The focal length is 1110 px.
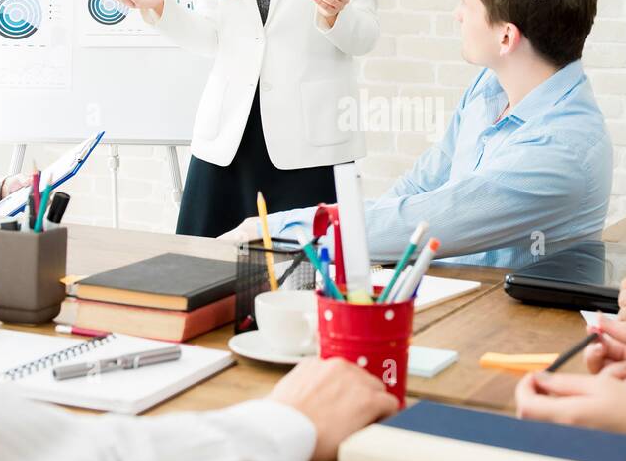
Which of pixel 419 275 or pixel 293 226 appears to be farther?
pixel 293 226

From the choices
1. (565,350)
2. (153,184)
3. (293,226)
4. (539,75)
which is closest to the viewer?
(565,350)

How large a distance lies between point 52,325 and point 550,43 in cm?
111

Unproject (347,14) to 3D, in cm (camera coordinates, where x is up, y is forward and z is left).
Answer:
(60, 305, -9)

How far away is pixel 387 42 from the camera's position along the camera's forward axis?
4065 mm

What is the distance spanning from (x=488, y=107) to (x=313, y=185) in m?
1.05

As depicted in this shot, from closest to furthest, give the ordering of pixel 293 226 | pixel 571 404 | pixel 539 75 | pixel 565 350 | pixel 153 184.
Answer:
pixel 571 404 < pixel 565 350 < pixel 293 226 < pixel 539 75 < pixel 153 184

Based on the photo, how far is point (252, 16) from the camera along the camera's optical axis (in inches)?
126

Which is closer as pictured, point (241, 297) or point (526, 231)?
point (241, 297)

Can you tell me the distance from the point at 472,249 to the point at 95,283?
718 millimetres

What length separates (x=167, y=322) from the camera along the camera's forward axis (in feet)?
4.49

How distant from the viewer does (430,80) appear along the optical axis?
158 inches

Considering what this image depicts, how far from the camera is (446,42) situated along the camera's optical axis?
3980 mm

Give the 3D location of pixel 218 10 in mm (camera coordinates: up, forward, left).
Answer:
(649, 3261, 278)

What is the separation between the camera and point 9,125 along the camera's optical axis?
3819mm

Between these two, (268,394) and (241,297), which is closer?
(268,394)

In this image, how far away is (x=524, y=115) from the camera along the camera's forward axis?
2054mm

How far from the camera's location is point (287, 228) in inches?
65.9

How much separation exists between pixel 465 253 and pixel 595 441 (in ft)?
3.23

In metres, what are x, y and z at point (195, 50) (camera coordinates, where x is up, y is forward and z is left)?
(0.53, 3.29, 0.35)

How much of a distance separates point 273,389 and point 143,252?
85 centimetres

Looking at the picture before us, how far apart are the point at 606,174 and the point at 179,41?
5.40 feet

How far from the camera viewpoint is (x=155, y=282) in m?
1.43
